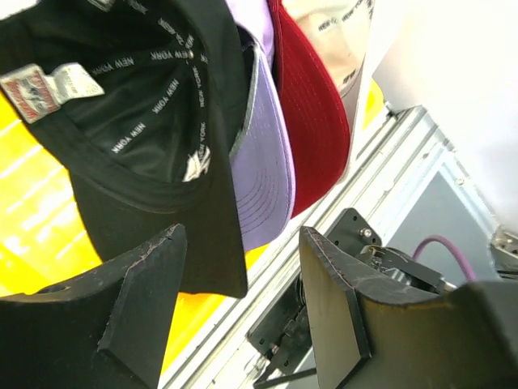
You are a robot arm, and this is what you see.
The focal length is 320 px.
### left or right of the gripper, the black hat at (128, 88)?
Left.

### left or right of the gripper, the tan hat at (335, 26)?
Right.

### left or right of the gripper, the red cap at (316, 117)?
Right.

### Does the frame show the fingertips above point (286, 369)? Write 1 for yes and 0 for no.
1.

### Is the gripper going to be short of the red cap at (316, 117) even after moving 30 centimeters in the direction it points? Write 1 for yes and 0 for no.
0

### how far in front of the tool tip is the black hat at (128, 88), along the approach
~17.3 centimeters.

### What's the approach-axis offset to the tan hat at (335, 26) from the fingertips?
~24.3 centimeters.

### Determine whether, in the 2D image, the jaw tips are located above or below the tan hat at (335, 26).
Below.

